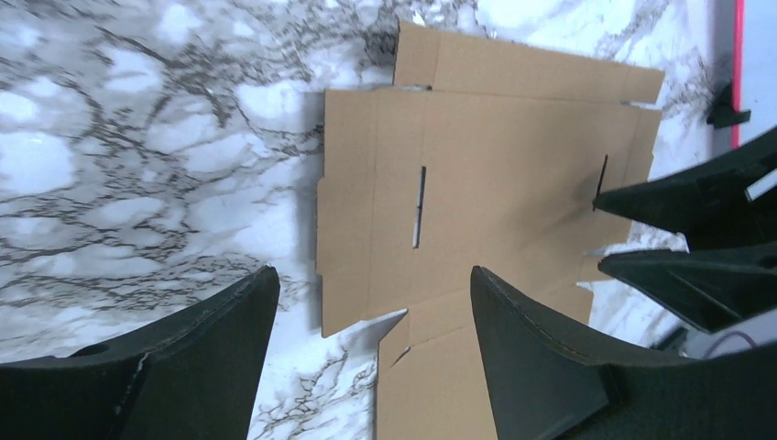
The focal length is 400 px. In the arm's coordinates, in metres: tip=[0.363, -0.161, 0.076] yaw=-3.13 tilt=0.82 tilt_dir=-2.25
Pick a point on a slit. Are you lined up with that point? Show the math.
Slit: at (421, 181)
Going straight down, the gripper lands at: (306, 234)
Gap right in the image ≈ 0.072 m
Gap up in the image ≈ 0.020 m
Image right, in the arm's axes = (cos(yaw), sin(yaw)) = (cos(-3.13), sin(-3.13)) = (-1.000, -0.012)
Image up, in the arm's axes = (-sin(yaw), cos(yaw)) = (0.012, -1.000)
Move = gap right * image right + gap up * image up = 0.072 * (-1.000, -0.012) + 0.020 * (0.012, -1.000) = (-0.072, -0.021) m
New position = tip + move = (0.363, -0.161) + (-0.072, -0.021) = (0.291, -0.182) m
Length of the move = sqrt((-0.072)^2 + (-0.021)^2) = 0.075 m
Lined up (within 0.02 m)? 0.075 >= 0.02, so no
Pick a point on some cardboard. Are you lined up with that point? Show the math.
Cardboard: at (513, 128)
Going straight down, the gripper lands at: (306, 234)
Gap right in the image ≈ 0.147 m
Gap up in the image ≈ 0.048 m
Image right, in the arm's axes = (cos(yaw), sin(yaw)) = (cos(-3.13), sin(-3.13)) = (-1.000, -0.012)
Image up, in the arm's axes = (-sin(yaw), cos(yaw)) = (0.012, -1.000)
Move = gap right * image right + gap up * image up = 0.147 * (-1.000, -0.012) + 0.048 * (0.012, -1.000) = (-0.146, -0.050) m
New position = tip + move = (0.363, -0.161) + (-0.146, -0.050) = (0.217, -0.211) m
Length of the move = sqrt((-0.146)^2 + (-0.050)^2) = 0.154 m
Lined up (within 0.02 m)? 0.154 >= 0.02, so no
